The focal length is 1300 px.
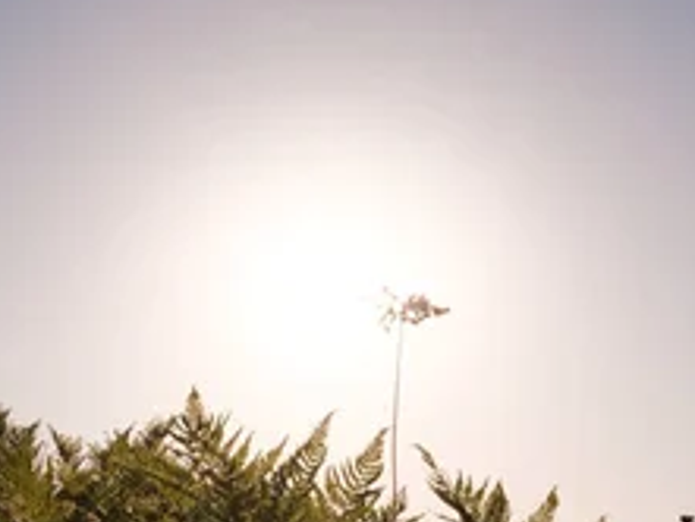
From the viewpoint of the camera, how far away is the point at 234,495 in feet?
11.9

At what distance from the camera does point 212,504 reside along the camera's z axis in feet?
11.9

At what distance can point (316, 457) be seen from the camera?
3.70 meters

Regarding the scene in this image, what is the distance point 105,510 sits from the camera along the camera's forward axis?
3.90 metres

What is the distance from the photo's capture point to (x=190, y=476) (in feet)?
12.1

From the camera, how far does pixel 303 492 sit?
143 inches

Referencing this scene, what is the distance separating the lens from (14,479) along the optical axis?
4.17 metres

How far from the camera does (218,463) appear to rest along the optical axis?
12.0 ft

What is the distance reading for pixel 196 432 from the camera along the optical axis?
3.70m
